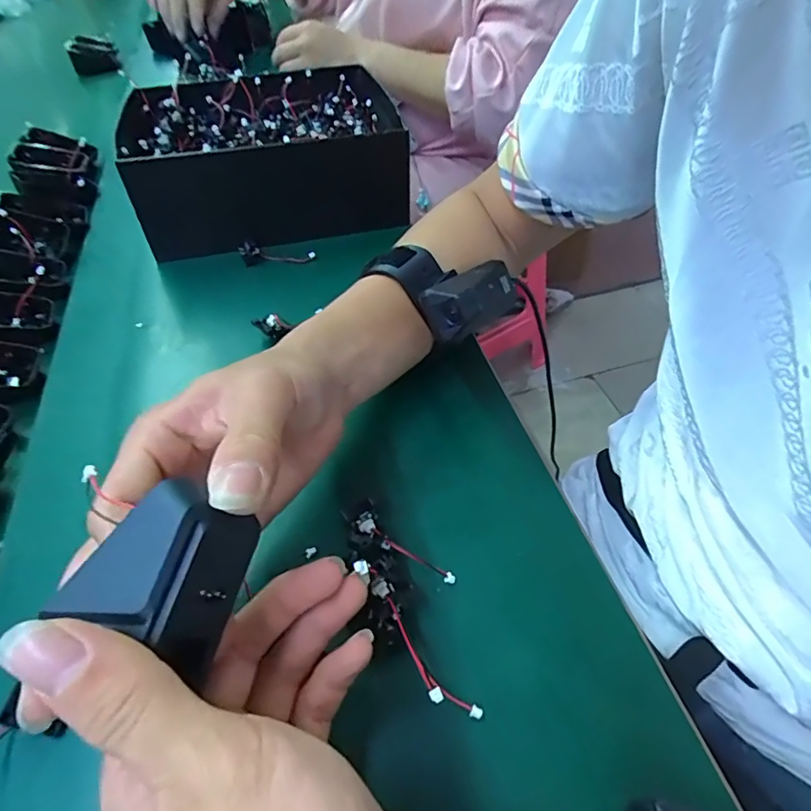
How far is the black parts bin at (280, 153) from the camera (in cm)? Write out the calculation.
Opposite edges: (118, 174), (409, 141)
Real span ≈ 27.9 cm
Apparent span = √((409 - 118)² + (174 - 141)²) = 293 px
Focal length ≈ 510 px
Depth = focal length × real span / apparent span = 510 × 27.9 / 293 = 48.6 cm
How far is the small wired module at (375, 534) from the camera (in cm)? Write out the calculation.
Opposite edges: (359, 504), (452, 585)
Real span ≈ 6.2 cm
Apparent span = √((452 - 359)² + (585 - 504)²) = 123 px
Depth = focal length × real span / apparent span = 510 × 6.2 / 123 = 25.7 cm
